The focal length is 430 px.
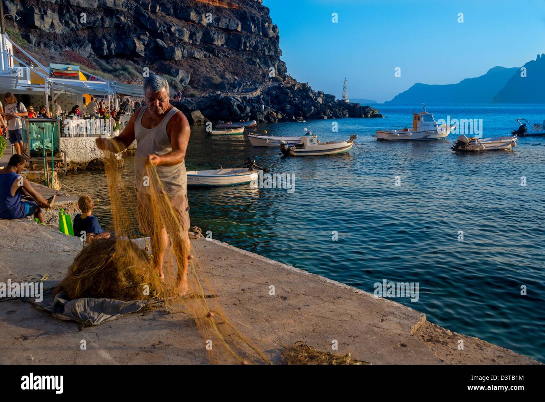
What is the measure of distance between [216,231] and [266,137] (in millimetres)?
29866

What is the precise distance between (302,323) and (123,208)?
106 inches

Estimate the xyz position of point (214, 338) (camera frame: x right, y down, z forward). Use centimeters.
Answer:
(-55, 129, 403)

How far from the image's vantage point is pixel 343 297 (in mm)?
5312

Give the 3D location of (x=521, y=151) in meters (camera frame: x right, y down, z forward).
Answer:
(24.54, -4.92, 42.16)

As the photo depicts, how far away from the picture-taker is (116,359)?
3.66 m

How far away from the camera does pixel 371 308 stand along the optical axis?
5.04m

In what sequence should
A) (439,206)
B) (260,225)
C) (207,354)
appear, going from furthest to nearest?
(439,206)
(260,225)
(207,354)

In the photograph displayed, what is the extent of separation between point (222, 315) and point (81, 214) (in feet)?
15.8

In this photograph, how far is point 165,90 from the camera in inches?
181

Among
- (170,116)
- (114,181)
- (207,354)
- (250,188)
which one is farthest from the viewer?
(250,188)

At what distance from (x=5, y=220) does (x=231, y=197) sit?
12.3m

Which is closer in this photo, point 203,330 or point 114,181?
point 203,330

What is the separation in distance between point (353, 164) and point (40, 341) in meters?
30.7

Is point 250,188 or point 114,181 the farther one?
point 250,188

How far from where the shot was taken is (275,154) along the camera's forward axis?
38.6 m

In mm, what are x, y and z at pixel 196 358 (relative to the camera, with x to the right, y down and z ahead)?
(-661, 1368, 3711)

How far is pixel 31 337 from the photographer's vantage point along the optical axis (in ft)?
13.1

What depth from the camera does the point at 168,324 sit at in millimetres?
4305

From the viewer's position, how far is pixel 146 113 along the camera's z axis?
4.79m

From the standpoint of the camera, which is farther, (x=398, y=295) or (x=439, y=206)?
(x=439, y=206)

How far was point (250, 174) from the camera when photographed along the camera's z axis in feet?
73.5
